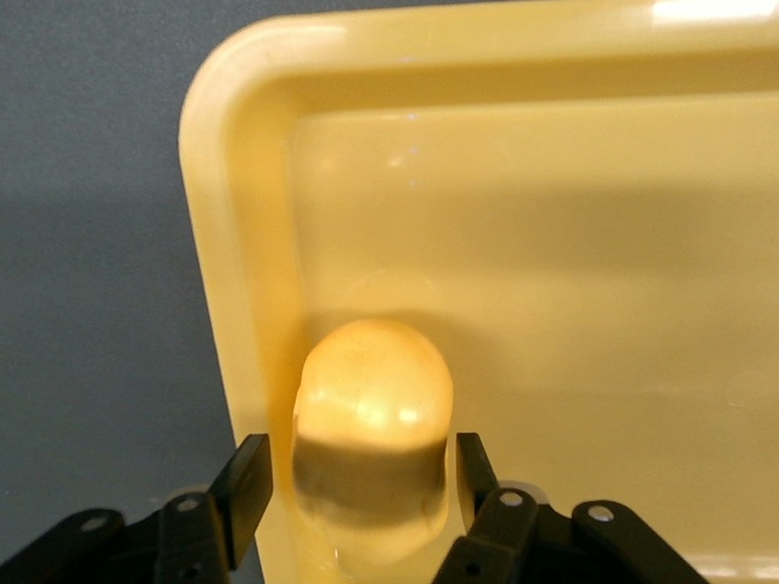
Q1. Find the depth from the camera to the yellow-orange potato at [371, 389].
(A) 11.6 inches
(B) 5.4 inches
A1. B

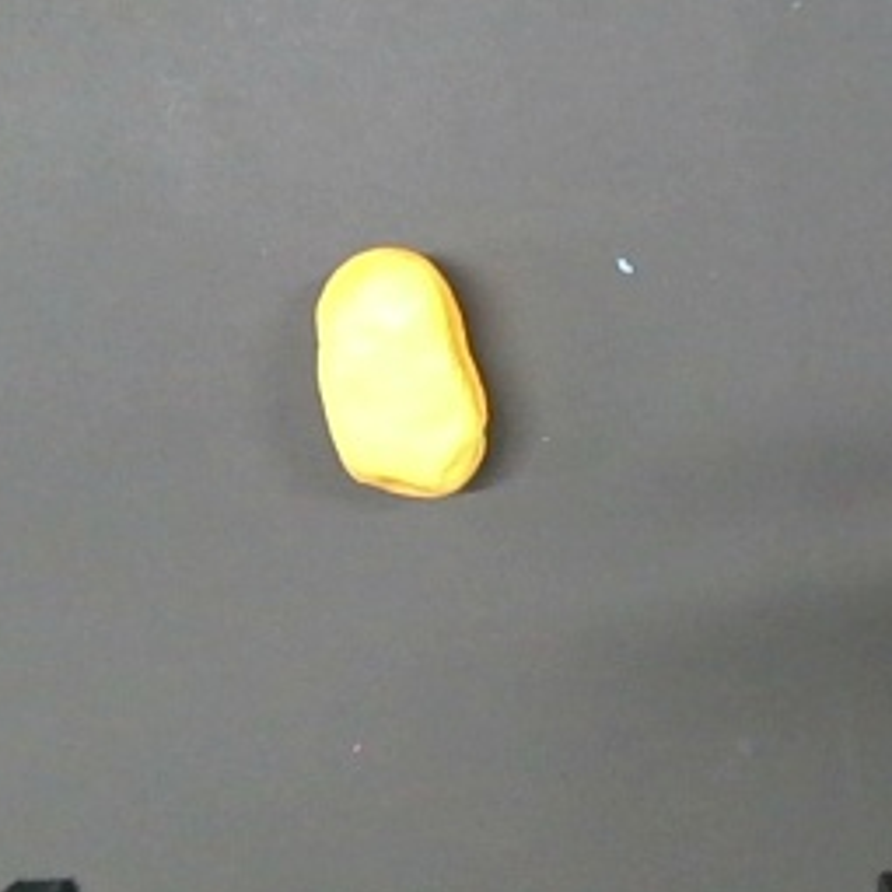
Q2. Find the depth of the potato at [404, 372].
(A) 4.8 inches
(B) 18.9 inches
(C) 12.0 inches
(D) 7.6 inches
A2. B

